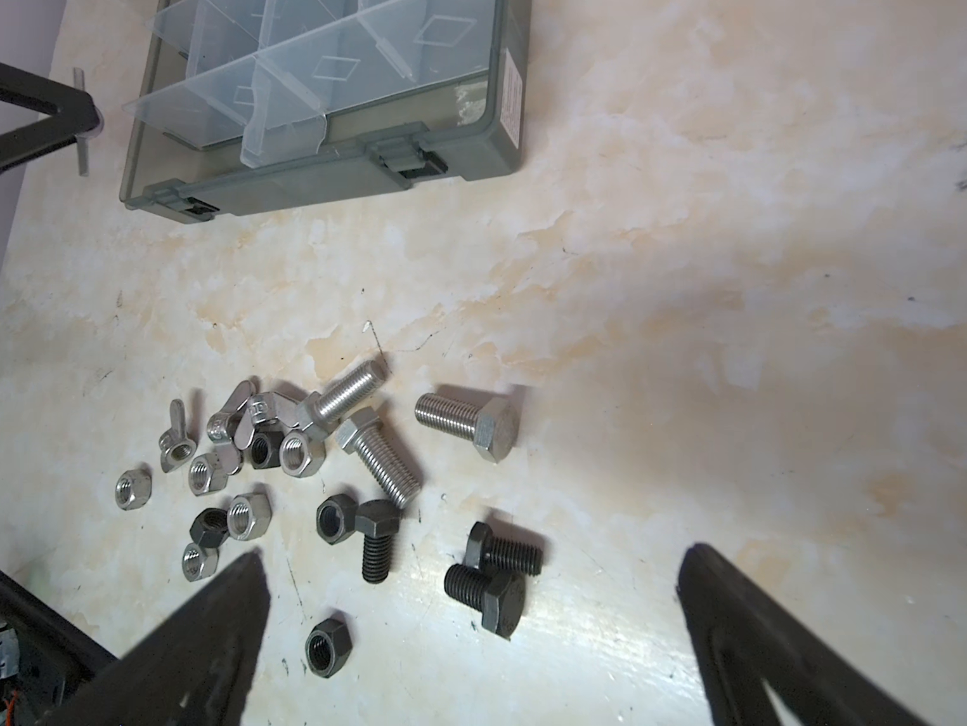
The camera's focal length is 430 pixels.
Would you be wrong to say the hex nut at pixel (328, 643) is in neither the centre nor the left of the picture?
yes

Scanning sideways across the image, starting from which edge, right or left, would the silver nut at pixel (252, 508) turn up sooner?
left

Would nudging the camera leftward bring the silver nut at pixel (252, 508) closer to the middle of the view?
yes

